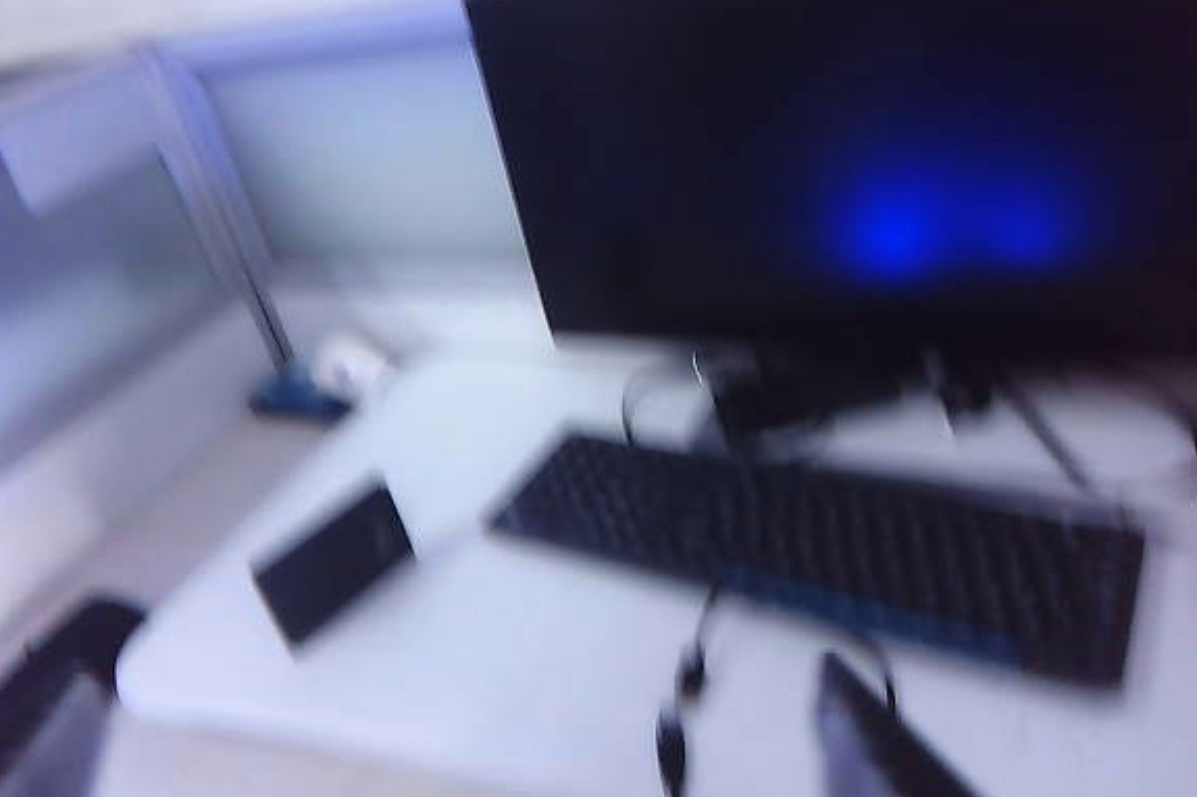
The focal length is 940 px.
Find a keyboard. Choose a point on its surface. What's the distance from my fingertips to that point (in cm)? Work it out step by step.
Where the fingertips would meet: pixel (462, 673), depth ≈ 9.6 cm
Keyboard: pixel (1000, 577), depth ≈ 58.4 cm
Ahead = object depth - fingertip depth = 58.4 - 9.6 = 48.8 cm
Right of the fingertips ≈ 28.4 cm
Down from the fingertips ≈ 13.0 cm
Distance = √(ahead² + right² + down²) = √(48.8² + 28.4² + 13.0²) = 57.9 cm
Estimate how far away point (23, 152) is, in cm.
89.2
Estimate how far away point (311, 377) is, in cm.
113.7
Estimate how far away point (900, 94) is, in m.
0.608
